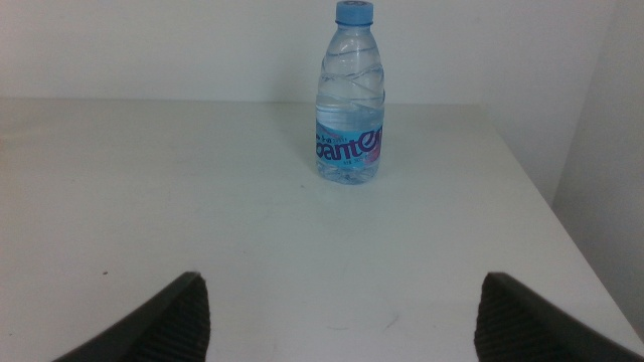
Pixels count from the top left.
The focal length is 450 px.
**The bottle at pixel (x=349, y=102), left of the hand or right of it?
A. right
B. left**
A

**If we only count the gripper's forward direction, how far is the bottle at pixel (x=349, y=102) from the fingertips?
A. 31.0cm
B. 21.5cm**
A

